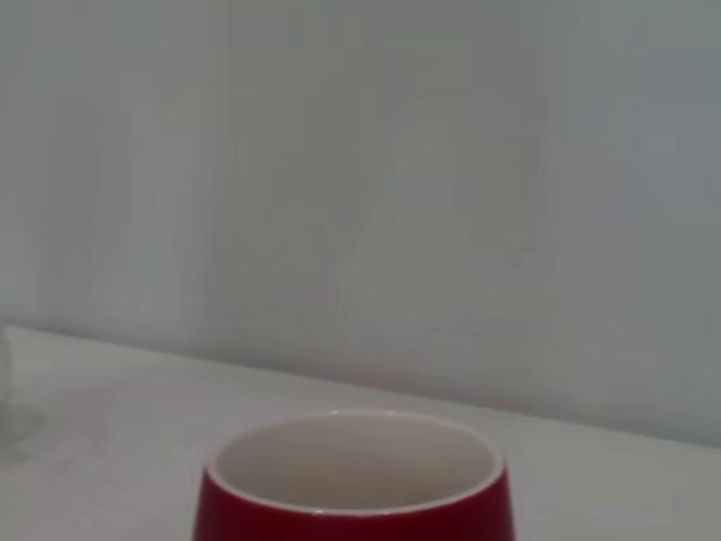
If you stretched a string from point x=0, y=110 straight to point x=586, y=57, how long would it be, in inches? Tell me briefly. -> Point x=0, y=110 and point x=586, y=57 sit about 18.7 inches from each other.
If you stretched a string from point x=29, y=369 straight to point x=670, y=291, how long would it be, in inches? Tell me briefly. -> Point x=29, y=369 and point x=670, y=291 sit about 18.1 inches from each other.
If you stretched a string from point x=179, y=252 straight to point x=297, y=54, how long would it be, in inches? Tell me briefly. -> Point x=179, y=252 and point x=297, y=54 sit about 7.1 inches from each other.
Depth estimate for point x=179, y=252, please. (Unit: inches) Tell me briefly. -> In this image, the depth of point x=179, y=252 is roughly 25.5 inches.
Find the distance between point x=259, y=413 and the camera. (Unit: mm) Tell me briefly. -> Point x=259, y=413 is at a depth of 546 millimetres.
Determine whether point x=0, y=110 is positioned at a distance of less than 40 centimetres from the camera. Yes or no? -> No.
